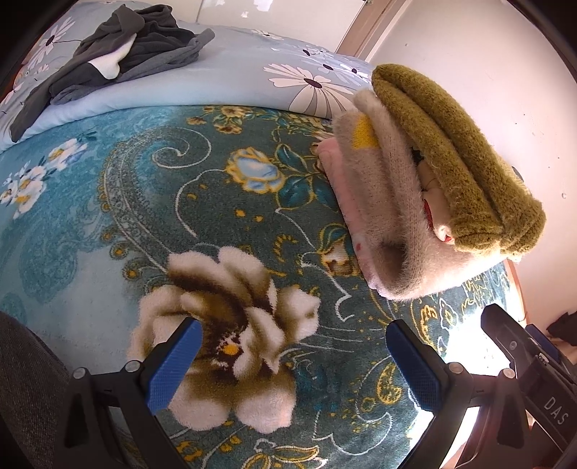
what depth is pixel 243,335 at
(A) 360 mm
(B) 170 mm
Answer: B
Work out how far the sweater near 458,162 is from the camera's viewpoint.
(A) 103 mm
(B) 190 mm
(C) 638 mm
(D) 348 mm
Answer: A
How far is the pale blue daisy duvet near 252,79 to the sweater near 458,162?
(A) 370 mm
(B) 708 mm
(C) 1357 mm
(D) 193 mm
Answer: A
